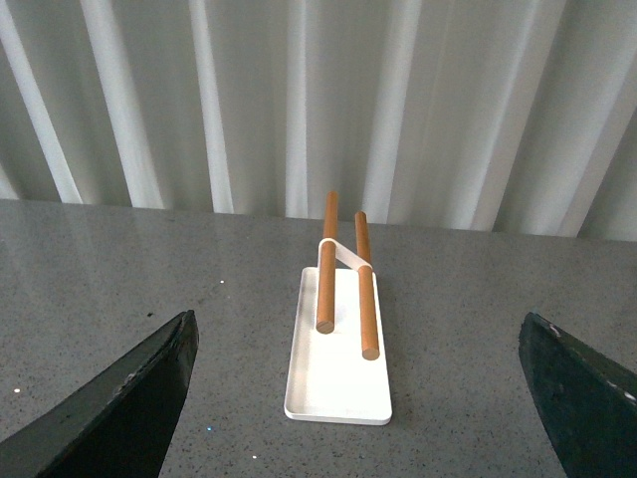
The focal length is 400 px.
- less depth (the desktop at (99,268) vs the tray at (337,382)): The tray.
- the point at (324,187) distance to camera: 72 centimeters.
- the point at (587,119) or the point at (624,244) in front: The point at (587,119).
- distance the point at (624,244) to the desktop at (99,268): 90 centimeters.
